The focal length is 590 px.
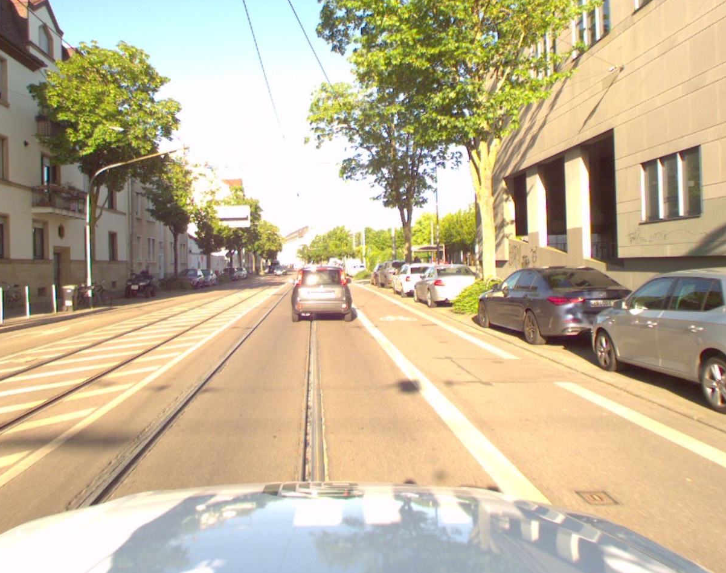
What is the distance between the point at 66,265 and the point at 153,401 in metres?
24.5

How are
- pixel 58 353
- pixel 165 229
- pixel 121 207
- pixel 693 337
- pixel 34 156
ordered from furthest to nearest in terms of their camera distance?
pixel 165 229, pixel 121 207, pixel 34 156, pixel 58 353, pixel 693 337

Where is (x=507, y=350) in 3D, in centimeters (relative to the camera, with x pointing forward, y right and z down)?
(1080, 249, 110)

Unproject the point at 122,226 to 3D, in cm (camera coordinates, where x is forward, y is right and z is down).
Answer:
(3573, -1544, -374)

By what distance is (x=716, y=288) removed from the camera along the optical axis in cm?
676

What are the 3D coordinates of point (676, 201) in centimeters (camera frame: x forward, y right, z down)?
(1573, 782, -217)

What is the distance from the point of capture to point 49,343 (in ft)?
39.3

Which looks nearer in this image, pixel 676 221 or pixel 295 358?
pixel 295 358

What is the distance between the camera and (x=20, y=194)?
22.8 meters

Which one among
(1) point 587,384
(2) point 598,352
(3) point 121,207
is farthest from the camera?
(3) point 121,207

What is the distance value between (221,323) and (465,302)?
271 inches

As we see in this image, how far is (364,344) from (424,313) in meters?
7.24

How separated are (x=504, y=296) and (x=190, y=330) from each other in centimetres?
717

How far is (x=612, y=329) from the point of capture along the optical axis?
872 centimetres

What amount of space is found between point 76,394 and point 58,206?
22863mm

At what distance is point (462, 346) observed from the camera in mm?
11088

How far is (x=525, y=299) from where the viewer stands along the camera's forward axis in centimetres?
1171

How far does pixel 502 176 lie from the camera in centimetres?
2888

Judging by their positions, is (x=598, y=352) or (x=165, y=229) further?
(x=165, y=229)

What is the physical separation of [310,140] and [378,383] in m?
21.0

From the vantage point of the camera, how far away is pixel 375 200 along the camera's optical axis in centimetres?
3049

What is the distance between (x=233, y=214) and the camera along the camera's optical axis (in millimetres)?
54812
